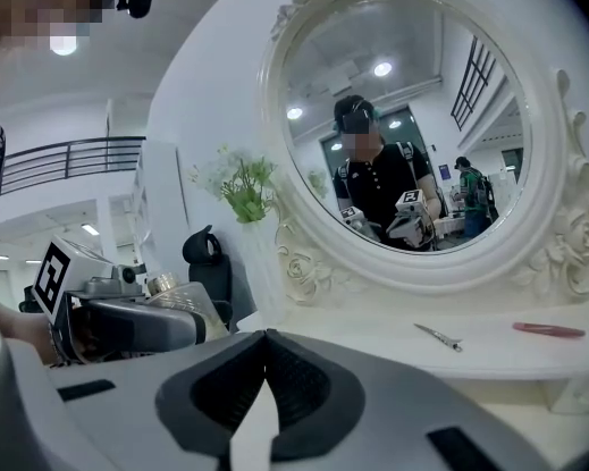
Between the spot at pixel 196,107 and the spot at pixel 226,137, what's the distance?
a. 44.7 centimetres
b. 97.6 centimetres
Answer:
a
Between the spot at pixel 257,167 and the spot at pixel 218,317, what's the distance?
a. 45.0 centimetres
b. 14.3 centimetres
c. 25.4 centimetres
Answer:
c
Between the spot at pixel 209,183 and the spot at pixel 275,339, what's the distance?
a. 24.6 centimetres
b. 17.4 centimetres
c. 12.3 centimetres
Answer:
a
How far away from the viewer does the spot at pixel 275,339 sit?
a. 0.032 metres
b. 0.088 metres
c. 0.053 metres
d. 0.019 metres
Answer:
b
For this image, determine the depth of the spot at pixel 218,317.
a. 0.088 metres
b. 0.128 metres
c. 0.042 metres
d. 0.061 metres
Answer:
b
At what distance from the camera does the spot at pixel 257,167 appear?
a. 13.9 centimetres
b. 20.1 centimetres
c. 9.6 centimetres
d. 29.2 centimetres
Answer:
d
